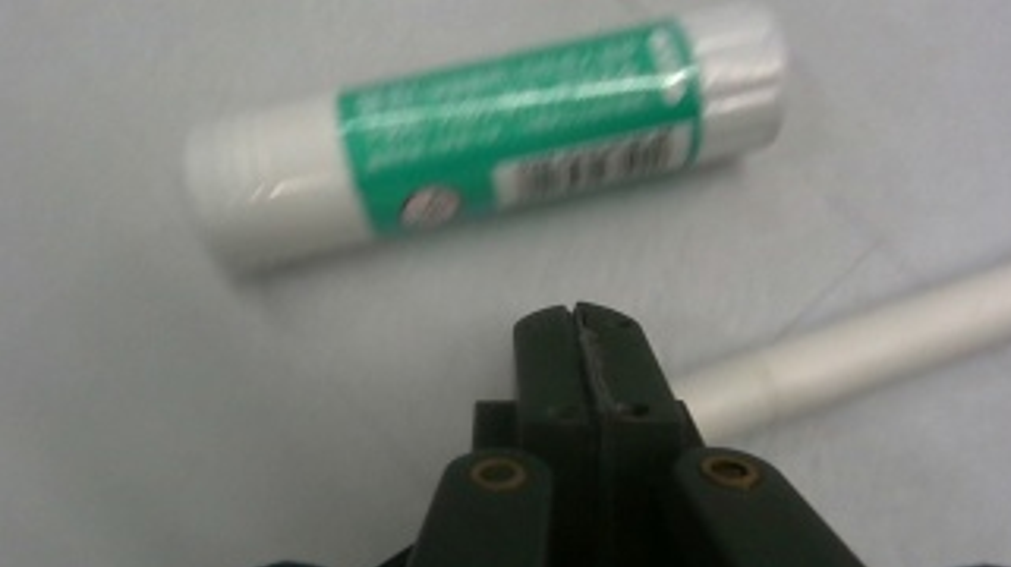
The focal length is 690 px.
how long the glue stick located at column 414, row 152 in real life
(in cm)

approximately 9.6 cm

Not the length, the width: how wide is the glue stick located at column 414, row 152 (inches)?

approximately 0.9 in

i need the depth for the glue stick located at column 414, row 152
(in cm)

approximately 10.7 cm

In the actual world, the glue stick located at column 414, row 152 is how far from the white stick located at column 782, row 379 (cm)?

approximately 7.6 cm

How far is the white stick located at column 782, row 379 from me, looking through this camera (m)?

approximately 0.123 m

